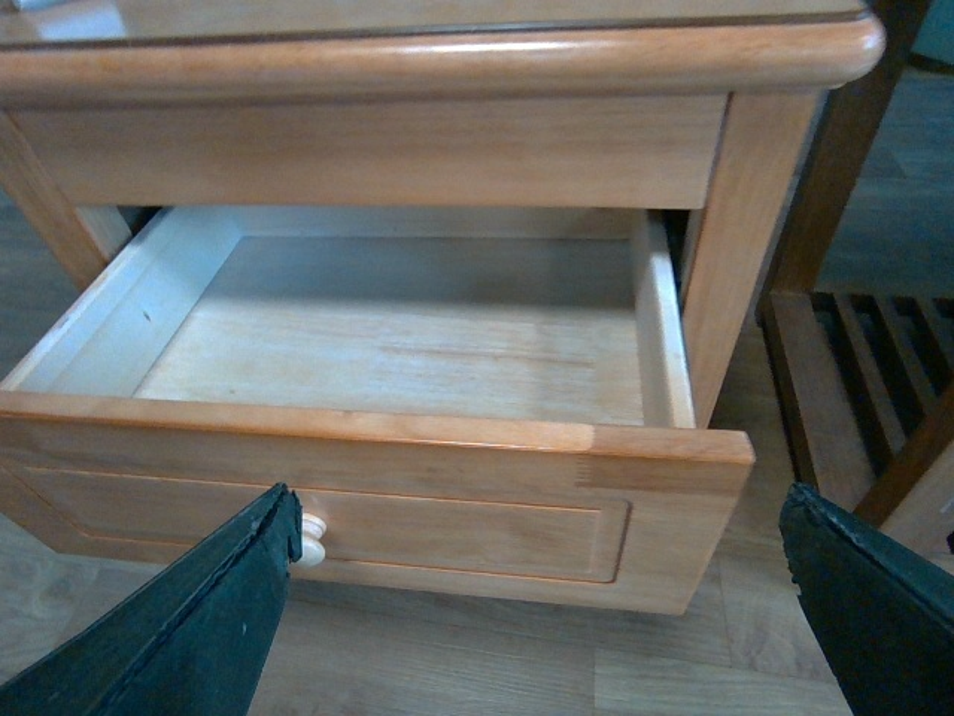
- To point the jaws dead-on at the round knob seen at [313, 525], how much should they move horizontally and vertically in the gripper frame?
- It's 8.5cm to the left and 13.4cm down.
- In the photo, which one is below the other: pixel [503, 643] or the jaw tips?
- In the photo, pixel [503, 643] is below the jaw tips.
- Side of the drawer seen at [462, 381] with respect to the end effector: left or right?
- I'd say left.
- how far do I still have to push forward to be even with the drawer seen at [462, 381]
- Estimated 25.7cm.
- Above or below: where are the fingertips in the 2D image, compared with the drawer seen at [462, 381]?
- In the 2D image, the fingertips are below the drawer seen at [462, 381].
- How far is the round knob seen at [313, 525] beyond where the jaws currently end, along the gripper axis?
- I'd say 12.6cm.
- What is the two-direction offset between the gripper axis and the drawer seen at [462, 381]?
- Move 1.9cm to the left and 13.5cm down.
